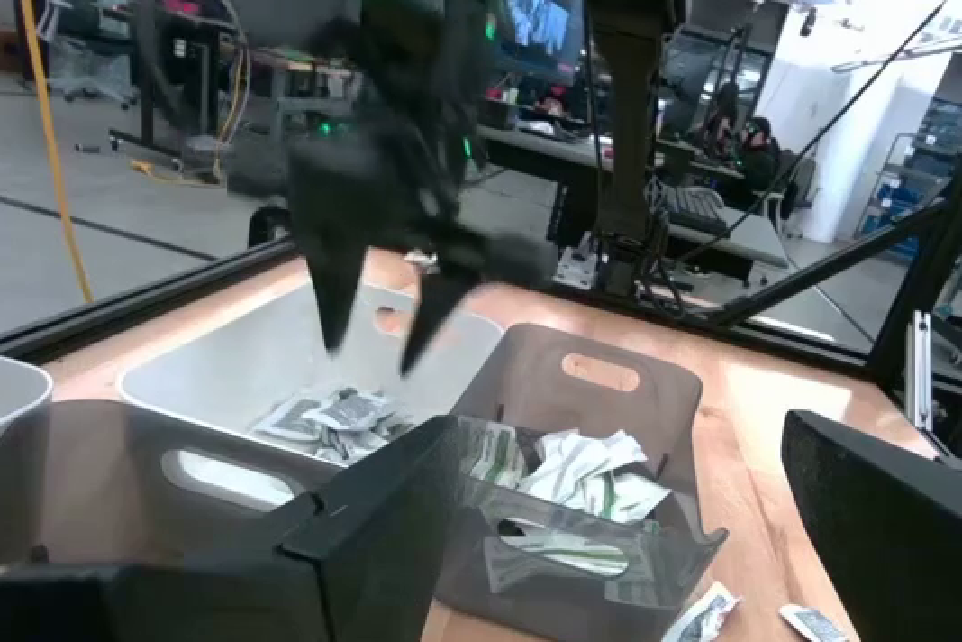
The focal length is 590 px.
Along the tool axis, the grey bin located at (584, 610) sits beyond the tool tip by 12 cm.
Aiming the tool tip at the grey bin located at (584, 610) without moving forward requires 0 cm left and 16 cm down.
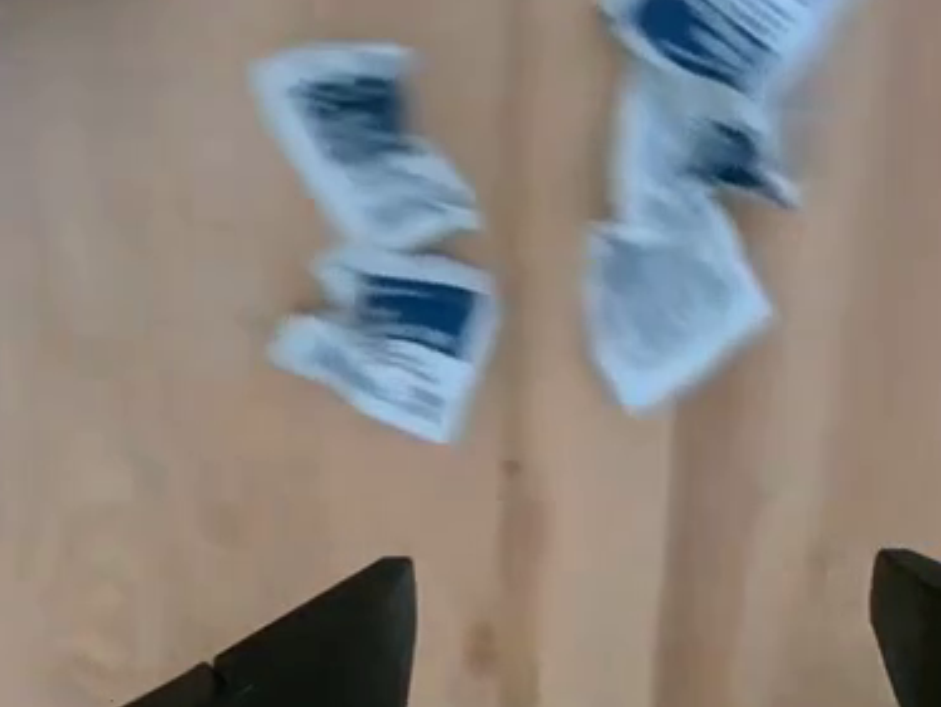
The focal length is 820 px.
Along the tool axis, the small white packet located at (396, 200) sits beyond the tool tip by 10 cm.
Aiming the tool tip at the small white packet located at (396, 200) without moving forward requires 5 cm left and 4 cm up.
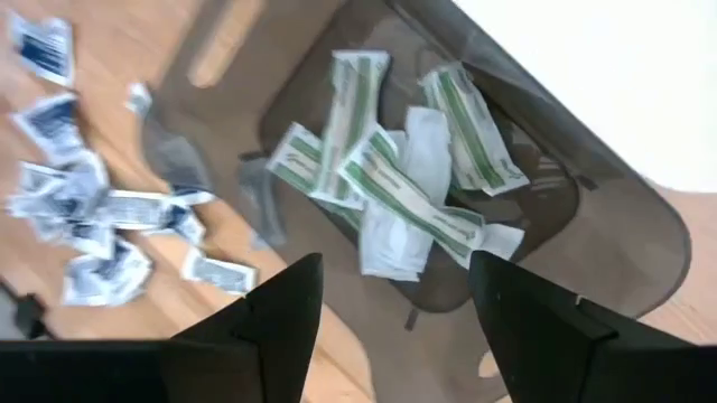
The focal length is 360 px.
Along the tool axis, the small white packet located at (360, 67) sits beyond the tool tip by 12 cm.
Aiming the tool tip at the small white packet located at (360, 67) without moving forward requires 1 cm left and 6 cm up.
